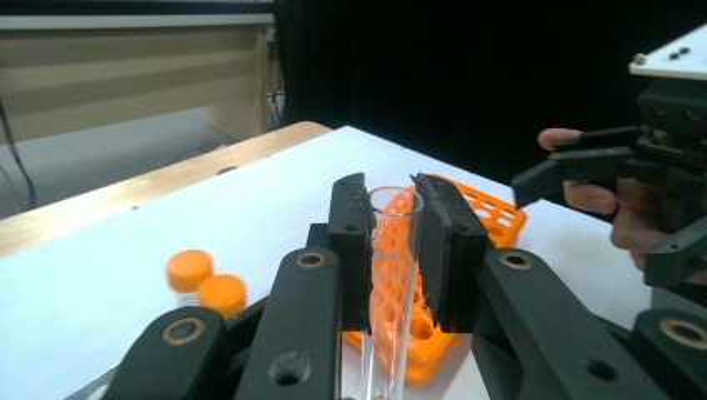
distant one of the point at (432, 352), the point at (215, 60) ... The point at (215, 60)
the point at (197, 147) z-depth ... 197.7 centimetres
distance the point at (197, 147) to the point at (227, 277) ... 200.3 centimetres
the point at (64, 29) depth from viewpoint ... 119.2 centimetres
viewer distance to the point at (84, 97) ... 132.5 centimetres
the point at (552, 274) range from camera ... 6.9 centimetres
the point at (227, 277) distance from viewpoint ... 16.7 centimetres
